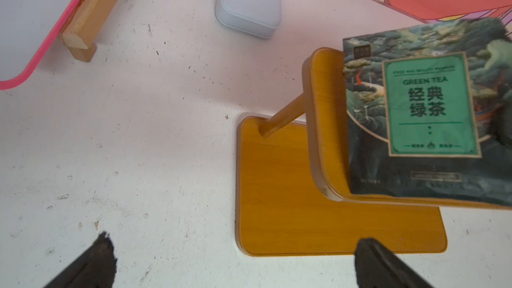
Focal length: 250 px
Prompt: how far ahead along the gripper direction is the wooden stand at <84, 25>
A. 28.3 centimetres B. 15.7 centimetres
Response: B.

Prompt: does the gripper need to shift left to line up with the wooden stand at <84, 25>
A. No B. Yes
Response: B.

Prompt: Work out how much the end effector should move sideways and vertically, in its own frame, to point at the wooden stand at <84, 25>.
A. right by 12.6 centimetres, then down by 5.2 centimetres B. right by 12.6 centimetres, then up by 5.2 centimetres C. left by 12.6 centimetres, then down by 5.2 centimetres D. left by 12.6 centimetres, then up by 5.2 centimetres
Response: D.

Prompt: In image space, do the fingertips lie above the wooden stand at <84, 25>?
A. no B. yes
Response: A.

